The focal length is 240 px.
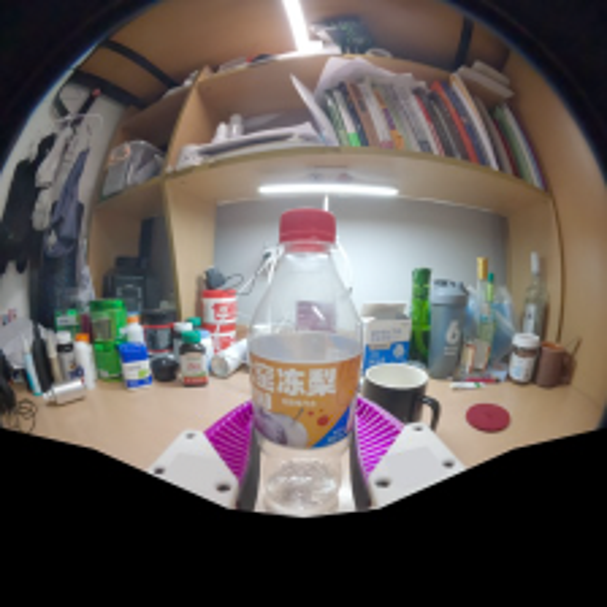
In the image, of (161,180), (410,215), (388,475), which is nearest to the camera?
(388,475)

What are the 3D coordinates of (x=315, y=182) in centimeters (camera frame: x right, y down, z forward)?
(2.3, -25.3, 45.7)

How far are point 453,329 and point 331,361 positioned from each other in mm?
473

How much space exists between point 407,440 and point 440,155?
1.624 feet

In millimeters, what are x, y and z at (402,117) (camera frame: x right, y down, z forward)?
(227, -430, 384)

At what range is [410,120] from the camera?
15.10 inches

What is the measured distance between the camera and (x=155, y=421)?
0.277 metres

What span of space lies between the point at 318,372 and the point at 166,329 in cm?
54.5

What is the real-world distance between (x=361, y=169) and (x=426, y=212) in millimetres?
415

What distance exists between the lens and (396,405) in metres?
0.252

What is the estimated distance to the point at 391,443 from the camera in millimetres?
85

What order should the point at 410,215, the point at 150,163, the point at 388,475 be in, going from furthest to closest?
the point at 410,215 > the point at 150,163 > the point at 388,475

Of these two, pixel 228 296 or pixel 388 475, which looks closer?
pixel 388 475

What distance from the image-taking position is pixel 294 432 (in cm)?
9.8

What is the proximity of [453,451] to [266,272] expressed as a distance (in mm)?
732

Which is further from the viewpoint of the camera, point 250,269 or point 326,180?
point 250,269

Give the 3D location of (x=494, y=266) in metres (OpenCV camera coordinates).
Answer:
(0.743, -0.138, 0.692)

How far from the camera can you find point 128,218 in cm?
67.4

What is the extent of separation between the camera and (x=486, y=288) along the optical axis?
43.2cm

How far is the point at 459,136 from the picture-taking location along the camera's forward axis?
14.07 inches

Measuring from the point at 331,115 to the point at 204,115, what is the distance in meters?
0.404

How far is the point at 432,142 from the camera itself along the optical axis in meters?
0.381

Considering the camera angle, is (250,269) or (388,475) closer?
(388,475)
